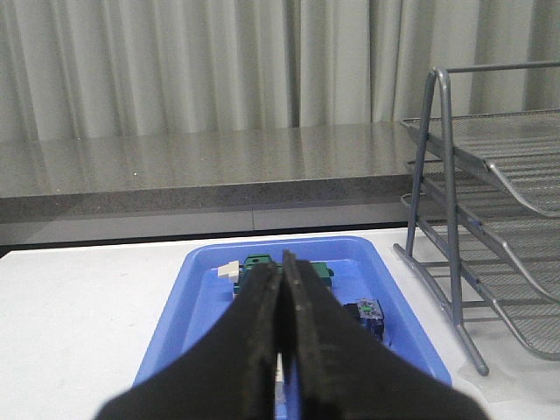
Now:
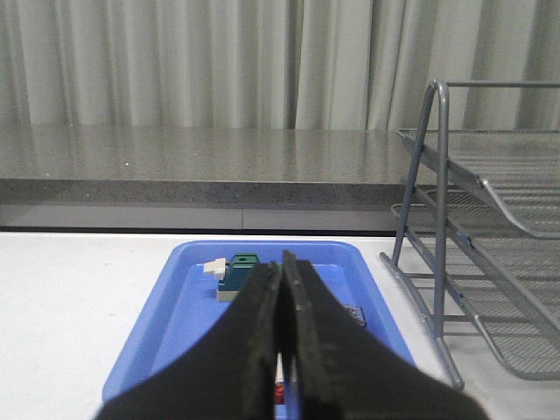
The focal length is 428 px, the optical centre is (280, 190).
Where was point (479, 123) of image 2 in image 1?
[484, 109]
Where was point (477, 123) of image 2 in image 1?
[482, 109]
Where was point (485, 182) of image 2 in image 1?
[492, 166]
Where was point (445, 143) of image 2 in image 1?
[450, 129]
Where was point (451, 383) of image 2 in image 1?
[475, 370]
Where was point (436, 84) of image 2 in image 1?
[436, 71]
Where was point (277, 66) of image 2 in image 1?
[277, 65]
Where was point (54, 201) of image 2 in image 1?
[67, 216]
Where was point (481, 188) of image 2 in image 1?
[488, 172]
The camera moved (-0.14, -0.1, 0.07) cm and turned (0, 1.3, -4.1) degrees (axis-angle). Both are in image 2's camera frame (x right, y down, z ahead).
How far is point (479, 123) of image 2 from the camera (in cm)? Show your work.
Same point in image 1: (484, 109)
Lens distortion: small
Corrected for the turn = (484, 109) rotated by (0, -1.3, 4.1) degrees = (477, 124)
Disparity in x = 477 - 479 = -2 px, too small to triangulate
Estimated depth ~ 133.1 cm
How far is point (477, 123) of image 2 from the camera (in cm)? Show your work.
Same point in image 1: (482, 109)
Lens distortion: small
Corrected for the turn = (482, 109) rotated by (0, -1.3, 4.1) degrees = (475, 124)
Disparity in x = 475 - 477 = -2 px, too small to triangulate
Estimated depth ~ 133.2 cm
